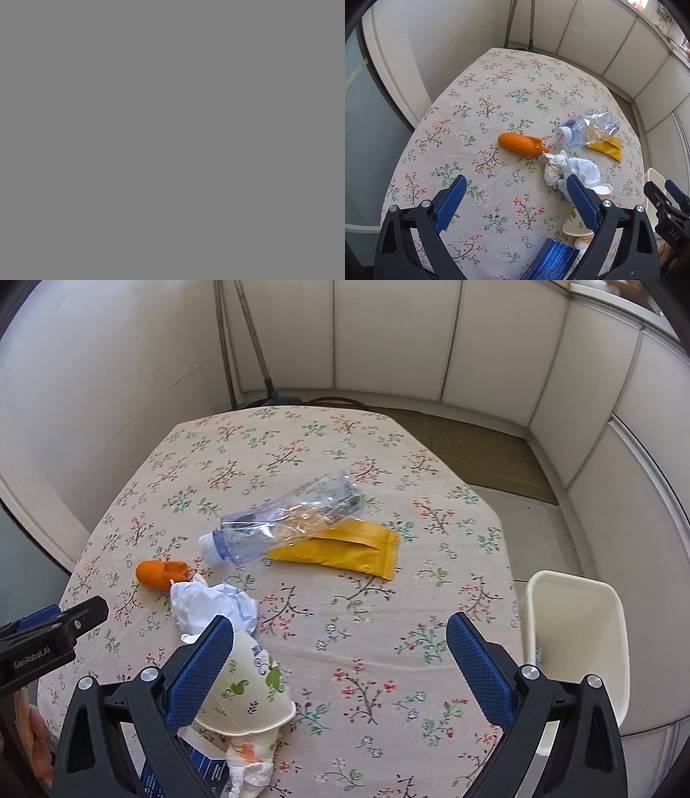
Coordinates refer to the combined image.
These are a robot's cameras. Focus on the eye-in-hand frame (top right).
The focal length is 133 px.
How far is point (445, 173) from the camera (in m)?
0.193
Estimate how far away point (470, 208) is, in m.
0.177
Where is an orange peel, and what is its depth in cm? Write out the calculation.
Location: (520, 143)
Opposite edges: (497, 139), (548, 150)
Span in the image = √((548 - 497)² + (150 - 139)²) = 52 px
True span ≈ 8.9 cm
Distance = focal length · true span / span in the image = 133 · 8.9 / 52 = 22.8 cm
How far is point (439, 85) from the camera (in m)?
0.403
